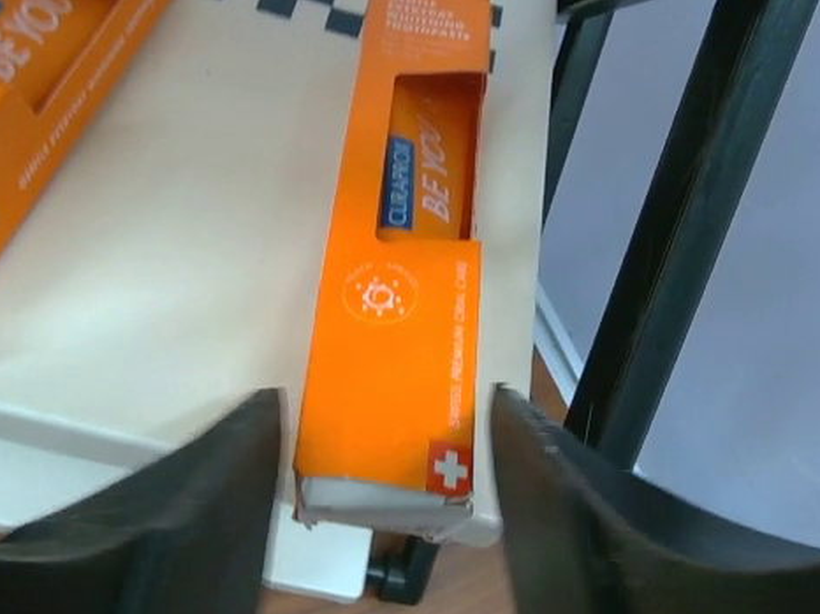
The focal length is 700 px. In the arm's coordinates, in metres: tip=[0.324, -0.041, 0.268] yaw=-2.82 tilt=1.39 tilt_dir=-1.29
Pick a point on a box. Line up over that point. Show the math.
Box: pixel (386, 421)
Where the gripper would land: (384, 401)
Offset right in the picture ≈ -0.002 m
Offset up in the picture ≈ -0.009 m
Picture right, in the arm's axes = (cos(yaw), sin(yaw)) = (cos(-2.82), sin(-2.82)) = (-0.949, -0.316)
Picture up, in the arm's axes = (-sin(yaw), cos(yaw)) = (0.316, -0.949)
Move = offset right × picture right + offset up × picture up = -0.002 × (-0.949, -0.316) + (-0.009) × (0.316, -0.949) = (-0.001, 0.009) m
New position = tip + move = (0.324, -0.041) + (-0.001, 0.009) = (0.323, -0.032) m
Length of the move = √((-0.001)² + 0.009²) = 0.009 m
Lined up to begin with (within 0.02 m)? 0.009 < 0.02, so yes
